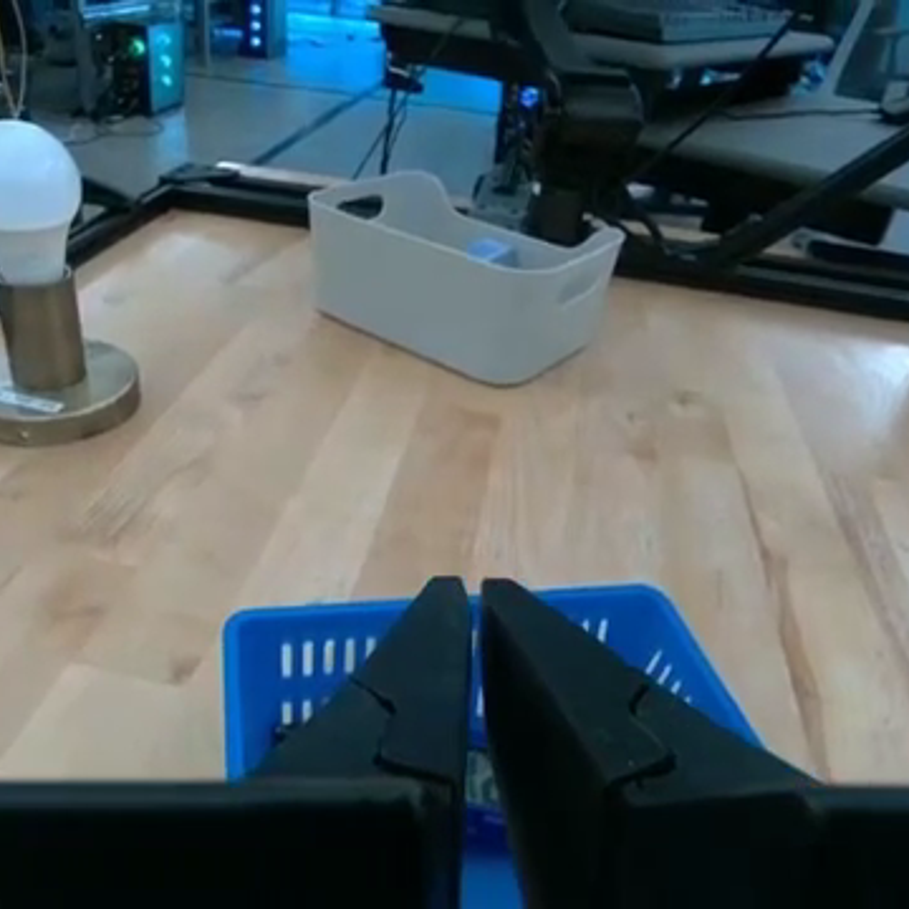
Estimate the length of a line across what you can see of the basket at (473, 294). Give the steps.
Actual span ≈ 21.4 cm
Edges: (312, 236), (600, 320)
Span in the image = sqrt((600 - 312)^2 + (320 - 236)^2) = 300 px
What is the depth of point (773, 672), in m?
0.342
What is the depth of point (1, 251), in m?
0.410
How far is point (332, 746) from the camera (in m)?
0.063
